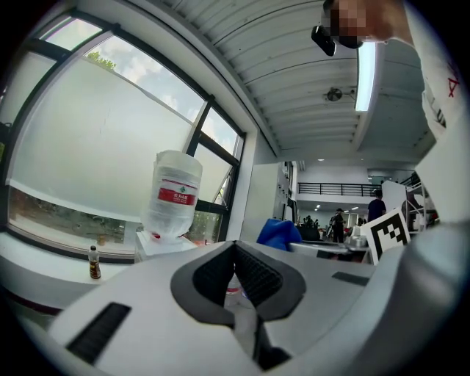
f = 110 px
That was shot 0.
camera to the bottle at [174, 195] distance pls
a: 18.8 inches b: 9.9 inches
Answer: a
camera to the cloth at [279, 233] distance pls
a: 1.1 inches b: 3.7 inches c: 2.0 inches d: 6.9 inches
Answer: d
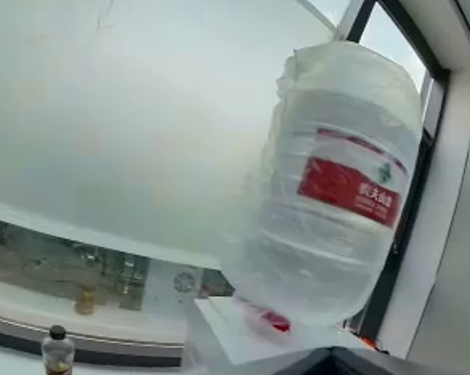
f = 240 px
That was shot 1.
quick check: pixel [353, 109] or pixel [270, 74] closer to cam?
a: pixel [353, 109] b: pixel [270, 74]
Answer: a
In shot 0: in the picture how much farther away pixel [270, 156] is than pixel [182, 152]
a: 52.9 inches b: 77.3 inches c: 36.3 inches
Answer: b
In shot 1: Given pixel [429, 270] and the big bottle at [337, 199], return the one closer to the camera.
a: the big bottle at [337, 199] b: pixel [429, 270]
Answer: a
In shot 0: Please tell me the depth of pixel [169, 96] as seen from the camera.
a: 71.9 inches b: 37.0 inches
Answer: b
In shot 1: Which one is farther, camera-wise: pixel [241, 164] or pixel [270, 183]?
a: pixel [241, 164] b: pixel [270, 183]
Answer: a
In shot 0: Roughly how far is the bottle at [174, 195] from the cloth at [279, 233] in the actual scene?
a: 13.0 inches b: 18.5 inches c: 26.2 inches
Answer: b
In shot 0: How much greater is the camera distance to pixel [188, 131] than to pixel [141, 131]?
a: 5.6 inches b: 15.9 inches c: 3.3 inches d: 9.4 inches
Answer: b
